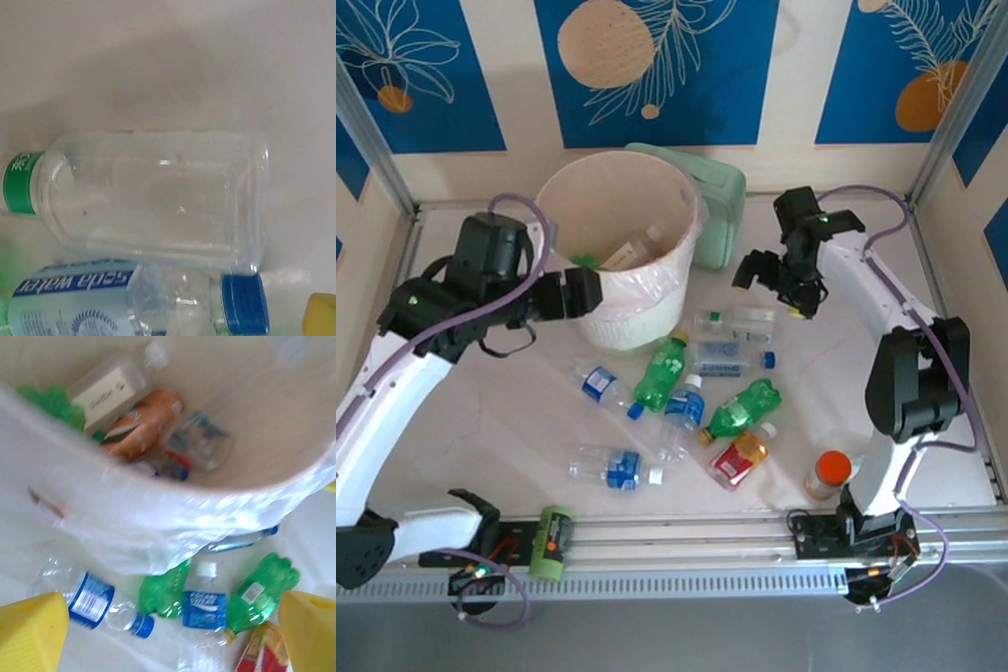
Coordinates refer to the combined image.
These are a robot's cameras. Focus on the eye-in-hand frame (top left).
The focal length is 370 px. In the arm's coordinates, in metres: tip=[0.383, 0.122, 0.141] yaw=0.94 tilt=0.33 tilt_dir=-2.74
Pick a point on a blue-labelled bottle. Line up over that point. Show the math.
Blue-labelled bottle: at (107, 319)
Spot straight below the gripper: (171, 219)
Offset right in the image ≈ -0.032 m
Offset up in the image ≈ -0.064 m
Image right, in the arm's axes = (cos(yaw), sin(yaw)) = (cos(0.94), sin(0.94)) = (0.590, 0.808)
Image up, in the arm's axes = (-sin(yaw), cos(yaw)) = (-0.808, 0.590)
Move = offset right × image right + offset up × image up = -0.032 × (0.590, 0.808) + (-0.064) × (-0.808, 0.590) = (0.033, -0.064) m
Target = tip + move = (0.383, 0.122) + (0.033, -0.064) = (0.416, 0.058) m
Distance to move = √(0.033² + (-0.064)²) = 0.072 m
Already lined up (within 0.02 m)? 0.072 ≥ 0.02, so no
